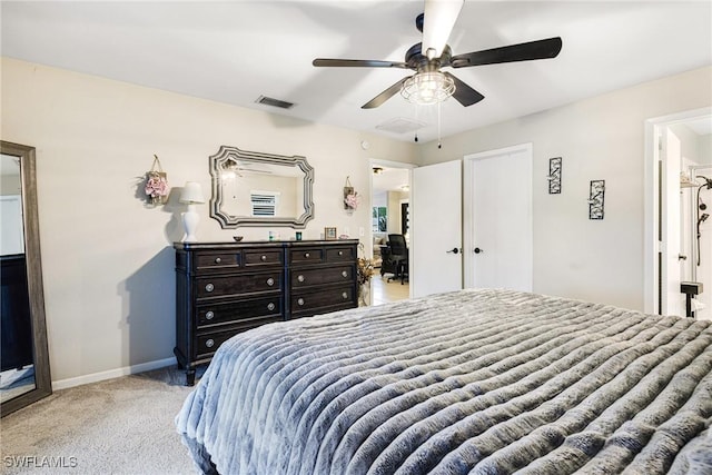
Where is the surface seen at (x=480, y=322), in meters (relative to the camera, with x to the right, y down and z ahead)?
(0.56, 0.38, 1.51)

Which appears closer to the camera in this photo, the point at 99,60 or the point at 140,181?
the point at 99,60

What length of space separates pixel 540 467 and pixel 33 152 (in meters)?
3.37

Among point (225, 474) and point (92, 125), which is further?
point (92, 125)

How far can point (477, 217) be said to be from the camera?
4.11 metres

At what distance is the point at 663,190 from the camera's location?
9.27 ft

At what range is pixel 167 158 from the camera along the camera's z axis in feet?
9.74

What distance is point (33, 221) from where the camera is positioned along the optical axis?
2375mm

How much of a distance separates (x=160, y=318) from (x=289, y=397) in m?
2.56

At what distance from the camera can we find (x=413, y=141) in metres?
4.73

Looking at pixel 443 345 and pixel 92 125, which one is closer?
pixel 443 345

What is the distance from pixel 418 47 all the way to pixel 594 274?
268cm

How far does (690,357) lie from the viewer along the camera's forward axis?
108 cm

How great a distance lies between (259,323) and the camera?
2898 mm

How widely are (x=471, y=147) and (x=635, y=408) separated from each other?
148 inches

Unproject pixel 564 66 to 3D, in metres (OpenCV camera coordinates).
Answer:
(1.59, -1.31, 2.54)

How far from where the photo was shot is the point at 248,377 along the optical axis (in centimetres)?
112

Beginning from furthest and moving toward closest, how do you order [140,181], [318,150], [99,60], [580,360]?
[318,150], [140,181], [99,60], [580,360]

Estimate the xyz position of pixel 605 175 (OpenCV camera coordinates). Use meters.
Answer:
(2.29, -0.57, 3.06)

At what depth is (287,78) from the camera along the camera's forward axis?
8.93 ft

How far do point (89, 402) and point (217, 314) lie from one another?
972 mm

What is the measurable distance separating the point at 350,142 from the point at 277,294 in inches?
83.8

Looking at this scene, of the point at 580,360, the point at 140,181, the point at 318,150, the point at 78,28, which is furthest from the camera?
the point at 318,150
